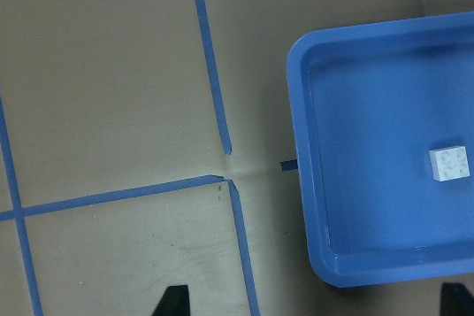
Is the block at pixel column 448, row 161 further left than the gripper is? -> no
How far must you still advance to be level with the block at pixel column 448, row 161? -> 27.0 cm
